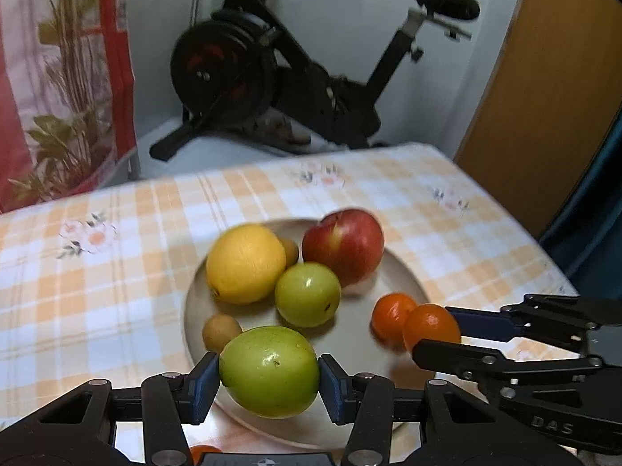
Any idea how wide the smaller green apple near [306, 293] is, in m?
0.048 m.

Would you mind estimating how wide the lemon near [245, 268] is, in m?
0.054 m.

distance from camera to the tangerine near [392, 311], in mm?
234 mm.

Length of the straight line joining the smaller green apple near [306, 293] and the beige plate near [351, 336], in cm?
5.9 cm.

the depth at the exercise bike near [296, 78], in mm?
989 mm.

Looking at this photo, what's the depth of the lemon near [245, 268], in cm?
23.1 cm.

